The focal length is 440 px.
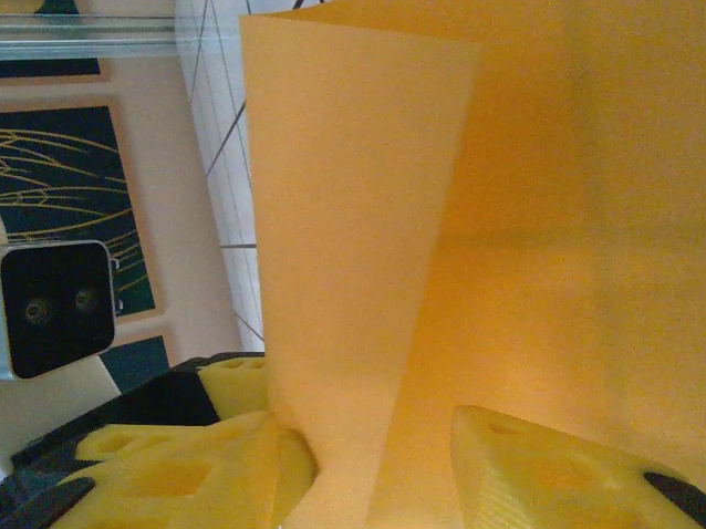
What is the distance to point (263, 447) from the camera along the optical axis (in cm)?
8.1

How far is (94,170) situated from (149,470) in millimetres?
677

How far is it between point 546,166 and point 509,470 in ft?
0.184

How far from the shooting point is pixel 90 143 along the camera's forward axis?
62.5 centimetres

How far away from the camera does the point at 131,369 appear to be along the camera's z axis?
65.1 cm

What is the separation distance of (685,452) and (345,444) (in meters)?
0.069

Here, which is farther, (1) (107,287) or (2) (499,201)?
(1) (107,287)

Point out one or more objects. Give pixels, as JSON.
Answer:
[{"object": "sheet", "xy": [353, 165]}]

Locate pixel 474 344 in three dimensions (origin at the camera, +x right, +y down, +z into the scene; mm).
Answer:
(33, 22, 120)

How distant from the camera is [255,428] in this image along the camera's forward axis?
79mm

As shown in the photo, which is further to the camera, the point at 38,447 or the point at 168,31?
the point at 168,31

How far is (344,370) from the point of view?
10.3 cm

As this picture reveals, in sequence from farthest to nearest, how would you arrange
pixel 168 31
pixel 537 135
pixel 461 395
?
pixel 168 31 → pixel 461 395 → pixel 537 135

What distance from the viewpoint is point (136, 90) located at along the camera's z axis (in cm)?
64.2

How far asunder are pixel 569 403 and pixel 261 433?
65 millimetres

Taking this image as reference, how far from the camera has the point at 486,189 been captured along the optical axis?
0.336ft

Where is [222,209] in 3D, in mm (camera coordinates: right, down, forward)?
(-157, -66, 529)

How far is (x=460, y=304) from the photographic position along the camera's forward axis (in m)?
0.121
